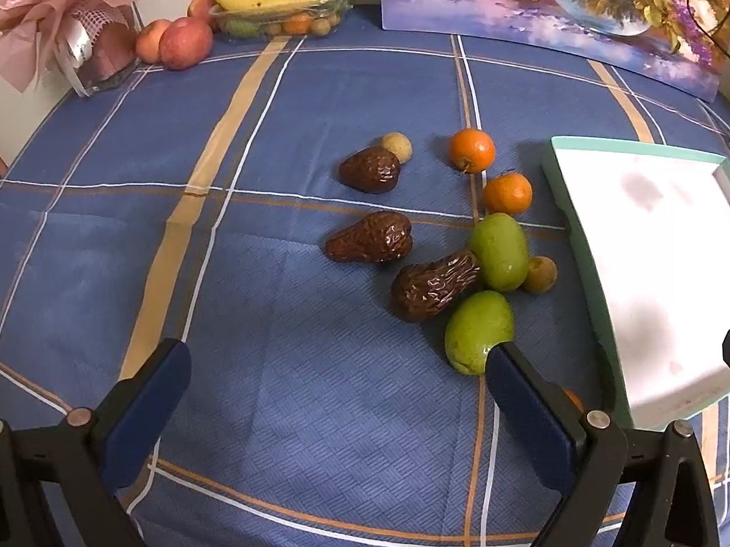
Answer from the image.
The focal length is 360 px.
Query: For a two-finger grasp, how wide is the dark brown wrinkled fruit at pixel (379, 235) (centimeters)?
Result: It measures about 2.9 cm.
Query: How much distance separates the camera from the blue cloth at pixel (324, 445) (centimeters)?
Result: Close to 17.4 cm.
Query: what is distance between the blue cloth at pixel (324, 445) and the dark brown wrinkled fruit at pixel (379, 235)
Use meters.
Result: About 0.128 m, straight-line.
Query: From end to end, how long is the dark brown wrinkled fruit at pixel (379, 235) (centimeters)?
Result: Maybe 5.5 cm.
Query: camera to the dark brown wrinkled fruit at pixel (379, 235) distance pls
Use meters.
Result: Looks like 0.214 m.
